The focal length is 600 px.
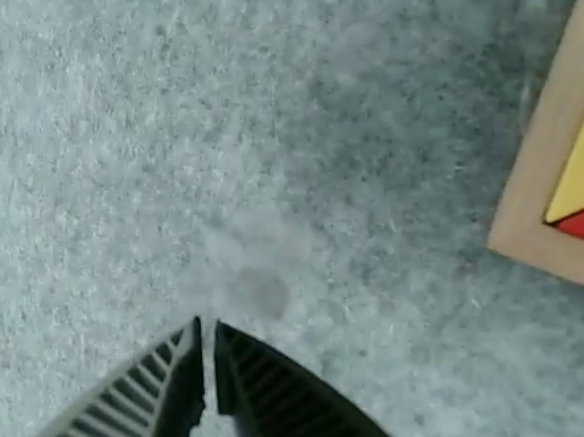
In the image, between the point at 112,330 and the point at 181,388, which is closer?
the point at 181,388

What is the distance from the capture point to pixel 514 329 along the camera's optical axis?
15.0 centimetres

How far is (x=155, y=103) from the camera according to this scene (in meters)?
0.21

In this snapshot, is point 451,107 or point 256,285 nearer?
point 451,107

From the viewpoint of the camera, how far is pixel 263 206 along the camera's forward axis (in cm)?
18.5

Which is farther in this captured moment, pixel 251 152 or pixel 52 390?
pixel 52 390

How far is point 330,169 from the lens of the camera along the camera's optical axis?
0.571 feet

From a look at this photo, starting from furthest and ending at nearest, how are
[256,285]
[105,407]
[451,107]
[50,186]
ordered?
[50,186] → [256,285] → [451,107] → [105,407]

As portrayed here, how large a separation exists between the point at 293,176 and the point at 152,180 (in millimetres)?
58

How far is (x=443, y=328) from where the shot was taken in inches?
6.24

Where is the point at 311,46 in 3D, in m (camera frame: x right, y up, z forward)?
(0.005, 0.050, 0.178)

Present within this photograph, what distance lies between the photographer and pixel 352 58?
17.1cm

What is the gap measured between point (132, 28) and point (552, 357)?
169 millimetres

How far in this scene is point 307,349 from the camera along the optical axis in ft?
0.58

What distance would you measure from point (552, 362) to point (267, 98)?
0.11 metres

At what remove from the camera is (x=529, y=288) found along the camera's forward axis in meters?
0.15

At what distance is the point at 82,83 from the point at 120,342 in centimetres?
10.0

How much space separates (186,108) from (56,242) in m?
0.08

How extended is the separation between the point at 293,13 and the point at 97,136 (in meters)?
0.09

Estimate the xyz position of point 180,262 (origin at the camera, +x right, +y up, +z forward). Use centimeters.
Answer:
(-3.8, -1.5, 20.3)

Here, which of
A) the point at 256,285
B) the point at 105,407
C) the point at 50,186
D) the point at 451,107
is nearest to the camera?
the point at 105,407

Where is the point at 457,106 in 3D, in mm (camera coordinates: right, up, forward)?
(41, 28, 156)

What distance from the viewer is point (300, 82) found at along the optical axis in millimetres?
180
